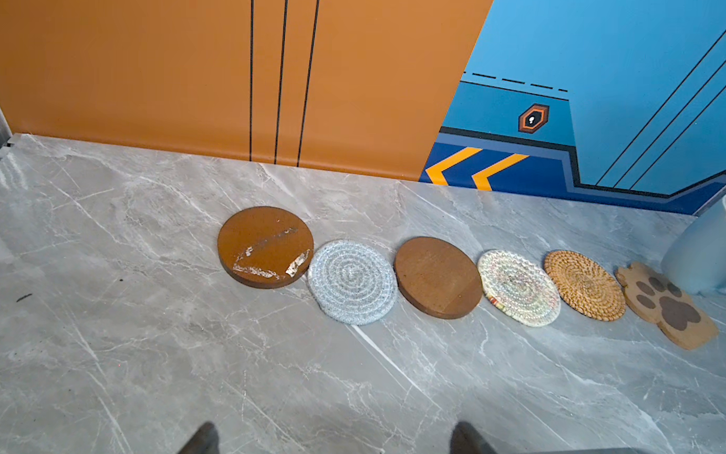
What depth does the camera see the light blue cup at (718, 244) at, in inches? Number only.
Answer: 18.6
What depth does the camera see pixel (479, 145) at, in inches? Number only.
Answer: 22.6
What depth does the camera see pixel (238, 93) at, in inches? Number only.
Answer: 18.4
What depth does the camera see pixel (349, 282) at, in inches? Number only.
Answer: 15.6
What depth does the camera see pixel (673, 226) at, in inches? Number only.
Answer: 26.1
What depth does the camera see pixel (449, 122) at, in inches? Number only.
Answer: 21.3
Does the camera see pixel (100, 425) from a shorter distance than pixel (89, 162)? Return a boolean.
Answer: True
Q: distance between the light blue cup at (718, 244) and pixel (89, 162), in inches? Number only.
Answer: 31.3
